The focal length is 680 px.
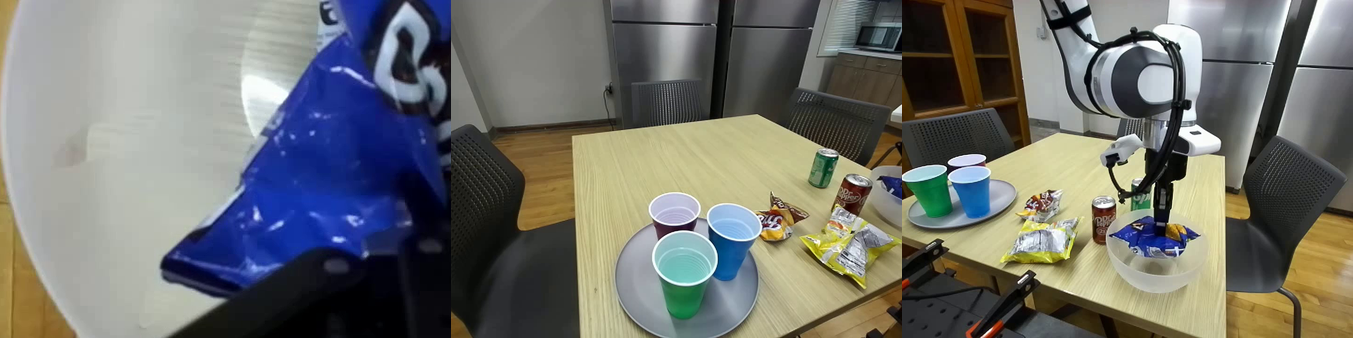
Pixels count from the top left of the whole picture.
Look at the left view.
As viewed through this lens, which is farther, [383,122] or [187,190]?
[187,190]

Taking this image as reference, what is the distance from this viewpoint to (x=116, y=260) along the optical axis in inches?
8.50

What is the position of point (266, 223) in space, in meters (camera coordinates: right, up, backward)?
(0.010, -0.013, -0.160)

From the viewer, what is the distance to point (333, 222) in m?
0.156

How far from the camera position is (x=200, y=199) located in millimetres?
249

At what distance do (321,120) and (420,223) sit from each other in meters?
0.032

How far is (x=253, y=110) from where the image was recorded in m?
0.252

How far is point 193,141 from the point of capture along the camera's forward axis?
0.240 meters

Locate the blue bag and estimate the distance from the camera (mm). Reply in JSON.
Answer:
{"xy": [426, 73], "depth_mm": 136}

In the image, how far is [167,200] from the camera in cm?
23.5

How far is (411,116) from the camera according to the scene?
0.137m

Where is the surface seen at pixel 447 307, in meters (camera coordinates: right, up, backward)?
(0.033, -0.021, -0.099)

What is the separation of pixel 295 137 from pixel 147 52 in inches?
2.81

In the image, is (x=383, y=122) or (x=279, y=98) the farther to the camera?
(x=279, y=98)

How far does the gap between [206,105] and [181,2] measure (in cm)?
4.2

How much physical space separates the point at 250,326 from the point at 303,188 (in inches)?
2.25

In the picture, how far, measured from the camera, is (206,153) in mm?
247
